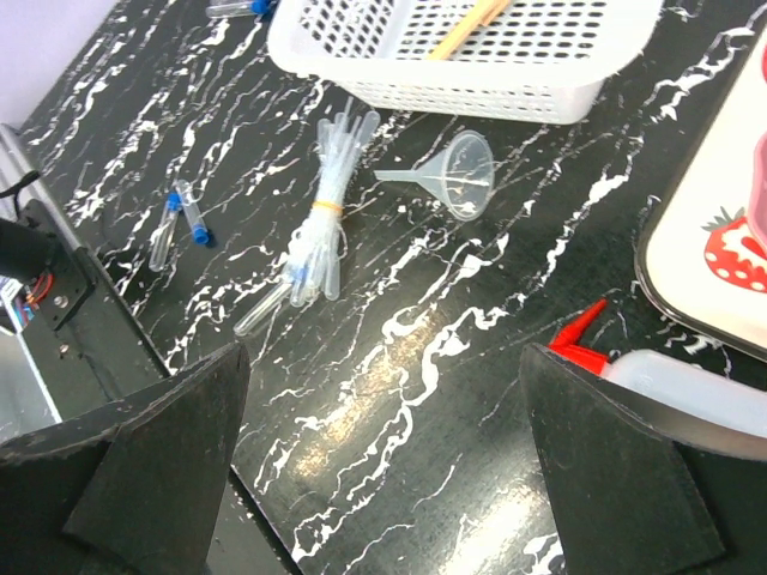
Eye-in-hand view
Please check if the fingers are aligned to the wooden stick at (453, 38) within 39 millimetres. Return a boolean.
false
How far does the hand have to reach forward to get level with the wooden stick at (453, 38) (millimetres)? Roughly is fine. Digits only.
336
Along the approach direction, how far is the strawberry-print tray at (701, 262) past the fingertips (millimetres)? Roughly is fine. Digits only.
120
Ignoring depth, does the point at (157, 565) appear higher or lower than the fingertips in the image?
lower
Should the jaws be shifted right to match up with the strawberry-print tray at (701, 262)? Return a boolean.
true
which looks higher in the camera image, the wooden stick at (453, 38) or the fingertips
the wooden stick at (453, 38)
